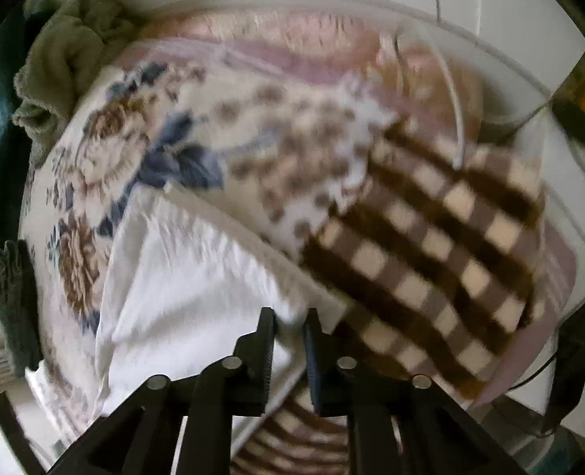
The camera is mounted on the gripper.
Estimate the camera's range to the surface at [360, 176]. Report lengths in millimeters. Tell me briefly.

It's roughly 133 mm from the lens.

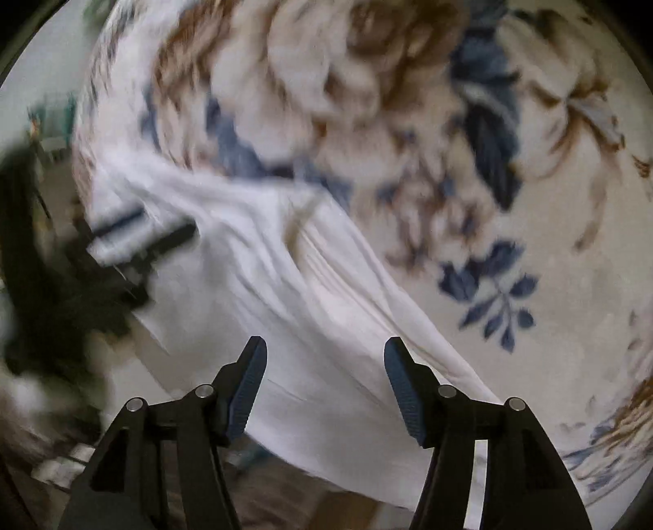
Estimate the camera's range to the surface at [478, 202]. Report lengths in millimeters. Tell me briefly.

It's roughly 104 mm from the lens.

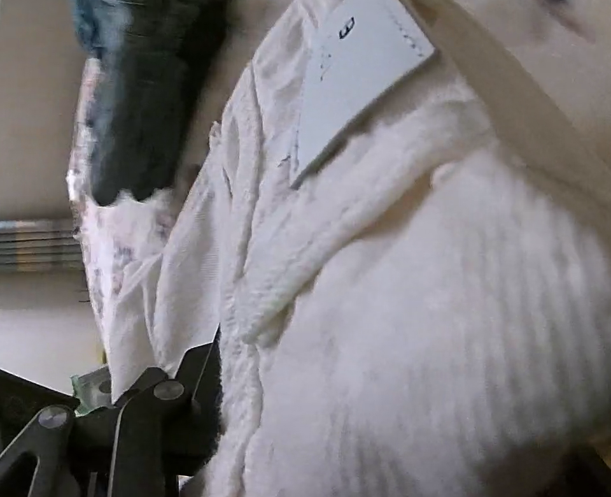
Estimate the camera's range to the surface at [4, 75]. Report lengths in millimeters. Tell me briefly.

It's roughly 1322 mm from the lens.

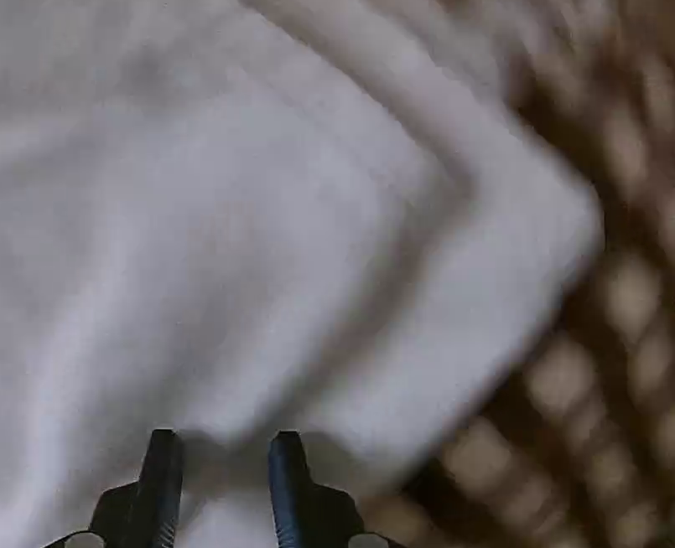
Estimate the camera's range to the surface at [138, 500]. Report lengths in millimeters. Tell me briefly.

It's roughly 82 mm from the lens.

